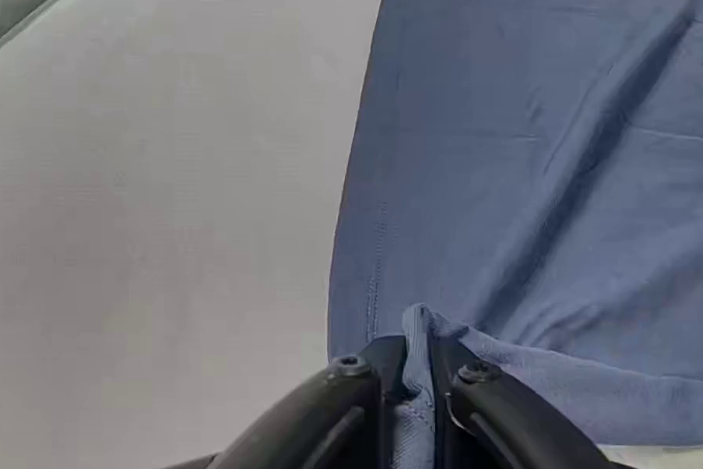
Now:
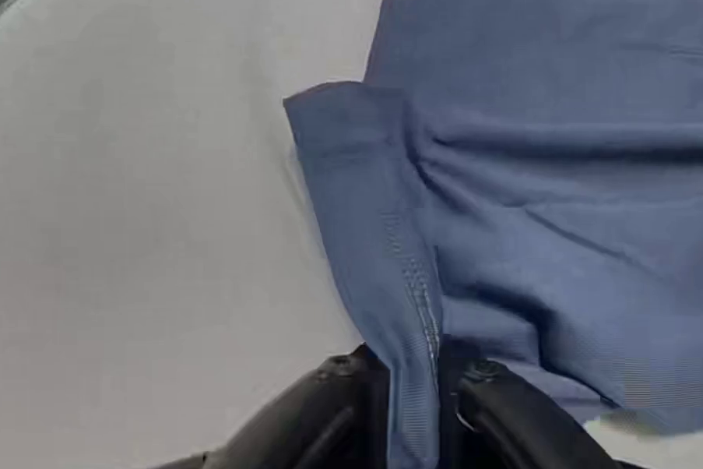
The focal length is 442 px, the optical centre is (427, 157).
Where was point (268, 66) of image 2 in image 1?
[307, 23]
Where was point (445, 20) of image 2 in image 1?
out of view
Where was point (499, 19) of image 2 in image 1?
out of view
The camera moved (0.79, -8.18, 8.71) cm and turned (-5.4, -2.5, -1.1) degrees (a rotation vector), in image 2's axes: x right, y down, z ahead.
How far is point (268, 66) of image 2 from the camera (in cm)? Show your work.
Same point in image 1: (307, 23)
Lens distortion: too large to triangulate
Depth ≈ 21.0 cm
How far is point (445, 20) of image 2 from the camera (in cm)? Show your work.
Same point in image 1: out of view, so can't triangulate
Depth ≈ 22.8 cm
